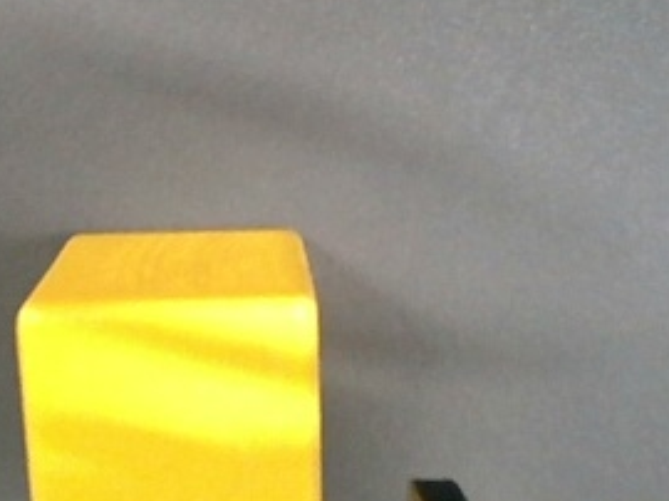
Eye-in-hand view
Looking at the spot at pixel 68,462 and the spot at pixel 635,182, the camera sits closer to the spot at pixel 68,462.
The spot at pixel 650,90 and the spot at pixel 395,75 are 5 cm apart.
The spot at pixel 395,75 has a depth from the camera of 20 cm.
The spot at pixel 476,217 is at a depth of 21 cm.
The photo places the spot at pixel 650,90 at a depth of 21 cm.
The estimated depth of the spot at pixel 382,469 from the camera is 22 cm.
